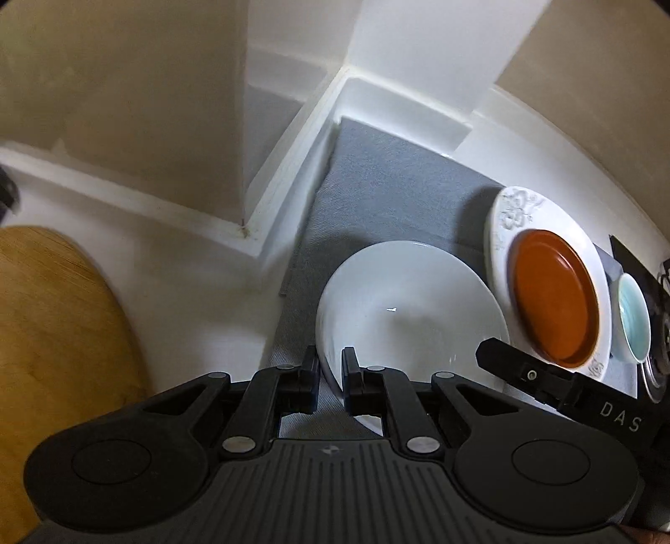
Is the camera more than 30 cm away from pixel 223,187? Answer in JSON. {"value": false}
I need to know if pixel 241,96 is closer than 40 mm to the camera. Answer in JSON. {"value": false}
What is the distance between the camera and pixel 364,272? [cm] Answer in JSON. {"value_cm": 17.2}
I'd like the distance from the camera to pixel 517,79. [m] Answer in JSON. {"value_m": 0.317}
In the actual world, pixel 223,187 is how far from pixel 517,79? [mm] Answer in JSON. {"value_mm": 433}
